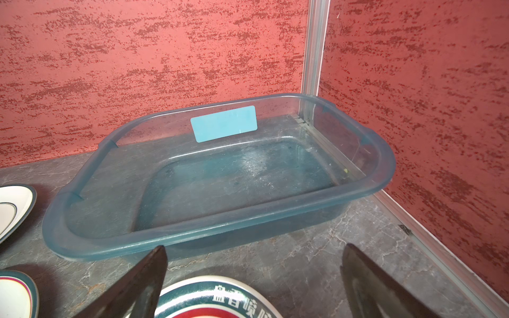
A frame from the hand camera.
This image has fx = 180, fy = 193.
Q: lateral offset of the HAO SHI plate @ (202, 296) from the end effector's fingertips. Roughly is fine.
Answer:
left by 4 centimeters
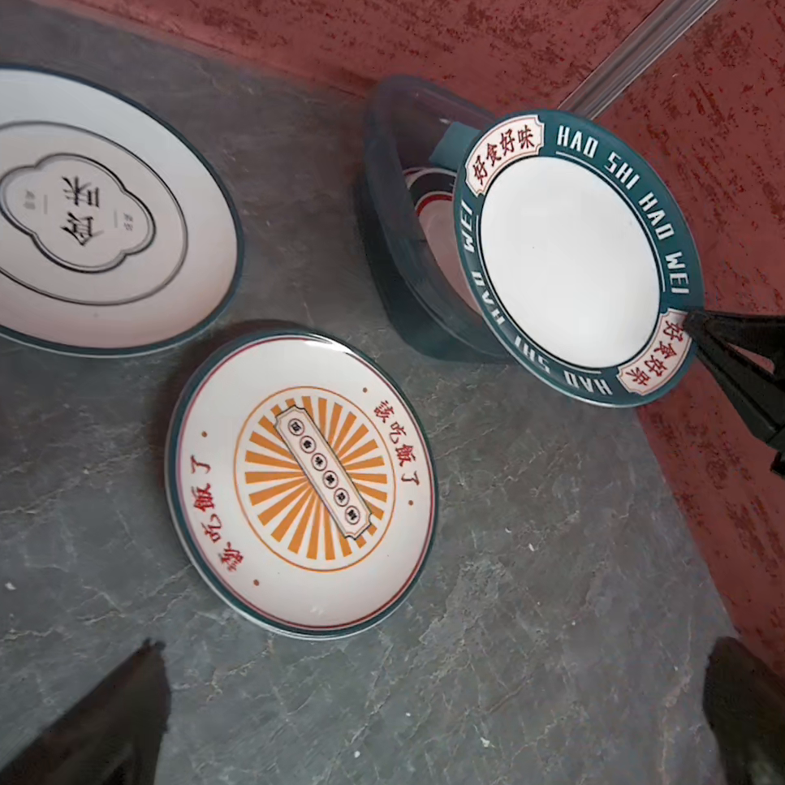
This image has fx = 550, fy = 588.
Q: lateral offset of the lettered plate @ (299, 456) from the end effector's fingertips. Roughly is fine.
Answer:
left by 8 centimeters
